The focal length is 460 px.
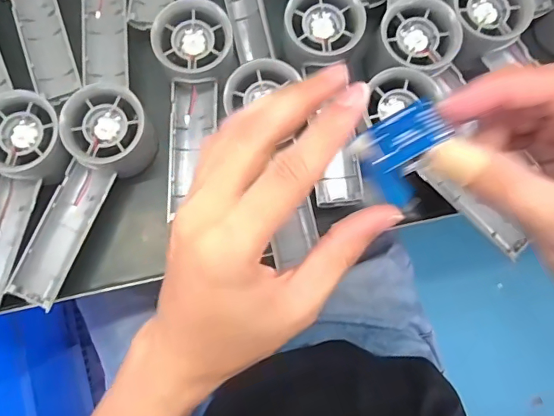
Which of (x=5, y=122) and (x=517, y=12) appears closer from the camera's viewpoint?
(x=5, y=122)

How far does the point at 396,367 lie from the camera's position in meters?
0.453

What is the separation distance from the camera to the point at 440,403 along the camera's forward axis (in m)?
0.436

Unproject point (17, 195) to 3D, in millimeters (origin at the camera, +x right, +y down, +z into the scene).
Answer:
(-187, -9, 319)

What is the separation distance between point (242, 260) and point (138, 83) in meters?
0.254

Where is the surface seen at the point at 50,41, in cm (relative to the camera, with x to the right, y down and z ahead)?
(-17.8, -13.0, 34.3)

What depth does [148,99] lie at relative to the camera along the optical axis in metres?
0.379

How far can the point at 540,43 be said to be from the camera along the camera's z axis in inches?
15.38

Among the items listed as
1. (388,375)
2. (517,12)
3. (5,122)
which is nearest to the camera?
(5,122)

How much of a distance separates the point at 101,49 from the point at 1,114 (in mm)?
88

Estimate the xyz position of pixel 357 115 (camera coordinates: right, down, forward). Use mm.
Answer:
(31, -36, 178)

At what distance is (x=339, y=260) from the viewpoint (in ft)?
0.667

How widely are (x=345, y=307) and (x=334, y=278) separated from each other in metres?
0.324

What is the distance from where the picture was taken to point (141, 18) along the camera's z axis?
343 millimetres

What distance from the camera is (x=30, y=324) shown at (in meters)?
0.583

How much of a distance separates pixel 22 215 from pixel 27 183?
0.081ft

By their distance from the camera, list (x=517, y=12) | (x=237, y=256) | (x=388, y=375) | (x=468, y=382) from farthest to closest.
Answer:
1. (x=468, y=382)
2. (x=388, y=375)
3. (x=517, y=12)
4. (x=237, y=256)

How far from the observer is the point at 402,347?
1.715ft

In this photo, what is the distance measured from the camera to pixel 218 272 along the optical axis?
0.177 metres

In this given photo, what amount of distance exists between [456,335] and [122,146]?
0.581 metres

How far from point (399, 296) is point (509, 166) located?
362mm

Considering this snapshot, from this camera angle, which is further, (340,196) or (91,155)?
(340,196)

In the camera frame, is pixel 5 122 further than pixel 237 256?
Yes
